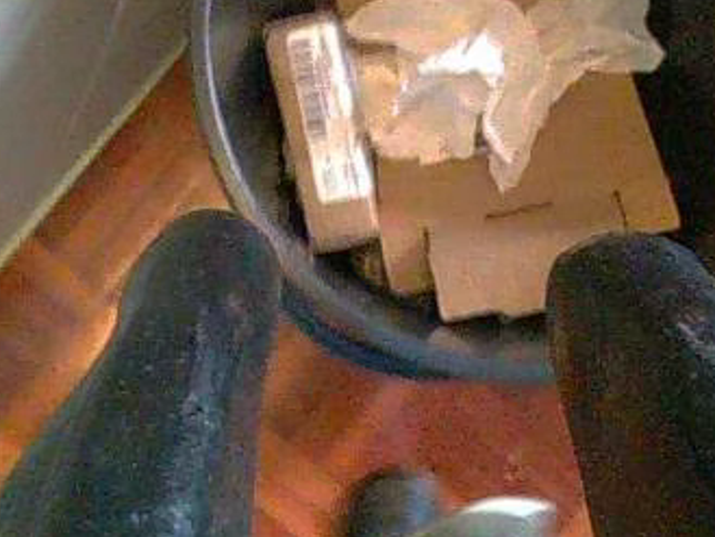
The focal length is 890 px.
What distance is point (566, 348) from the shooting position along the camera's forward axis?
0.104 m

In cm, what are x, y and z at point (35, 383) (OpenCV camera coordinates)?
(-23.4, 8.3, 63.5)

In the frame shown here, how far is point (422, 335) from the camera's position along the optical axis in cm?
40.7

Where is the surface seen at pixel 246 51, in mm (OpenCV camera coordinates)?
(-58, -112, 445)

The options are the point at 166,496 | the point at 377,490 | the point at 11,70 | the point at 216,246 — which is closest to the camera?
the point at 166,496

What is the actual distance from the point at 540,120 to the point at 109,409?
44.5 centimetres

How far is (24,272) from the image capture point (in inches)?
25.27

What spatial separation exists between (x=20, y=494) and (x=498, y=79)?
1.440 ft

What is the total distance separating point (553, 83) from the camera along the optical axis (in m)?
0.479

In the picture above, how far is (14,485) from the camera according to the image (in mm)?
65

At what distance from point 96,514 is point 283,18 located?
447 mm

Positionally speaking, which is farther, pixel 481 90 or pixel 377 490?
pixel 377 490

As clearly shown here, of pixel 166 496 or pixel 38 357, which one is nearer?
pixel 166 496

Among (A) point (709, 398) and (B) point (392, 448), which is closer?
(A) point (709, 398)

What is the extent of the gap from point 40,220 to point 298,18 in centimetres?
27.7

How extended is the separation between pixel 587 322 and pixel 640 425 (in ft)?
0.061

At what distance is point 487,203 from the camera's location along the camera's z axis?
1.572 feet

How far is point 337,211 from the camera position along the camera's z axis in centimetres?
47.8

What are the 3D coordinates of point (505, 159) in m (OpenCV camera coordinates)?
(0.081, -0.060, 0.482)

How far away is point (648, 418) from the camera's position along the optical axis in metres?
0.076

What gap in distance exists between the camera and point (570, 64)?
47.6cm

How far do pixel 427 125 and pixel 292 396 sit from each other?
9.81 inches

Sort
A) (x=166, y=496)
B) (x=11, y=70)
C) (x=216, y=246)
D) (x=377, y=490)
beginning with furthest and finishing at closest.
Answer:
(x=377, y=490) > (x=11, y=70) > (x=216, y=246) > (x=166, y=496)
